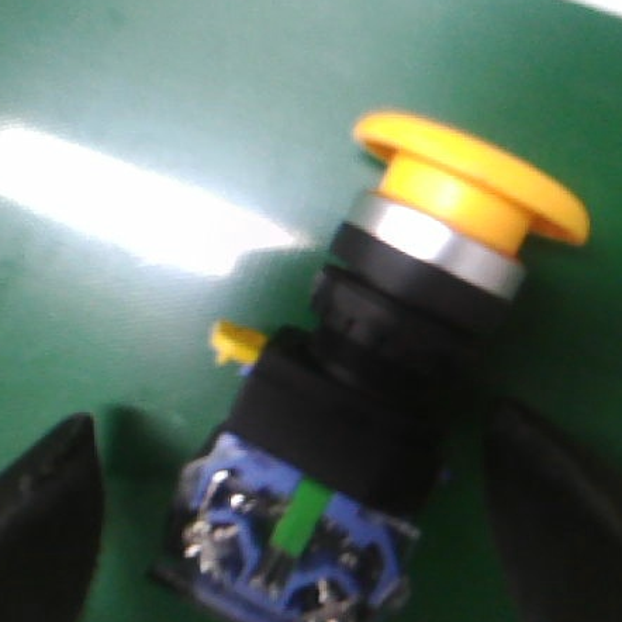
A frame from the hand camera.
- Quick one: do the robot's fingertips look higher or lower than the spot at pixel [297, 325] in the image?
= lower
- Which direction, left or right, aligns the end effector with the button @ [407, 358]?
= right
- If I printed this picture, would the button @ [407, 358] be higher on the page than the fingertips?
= yes
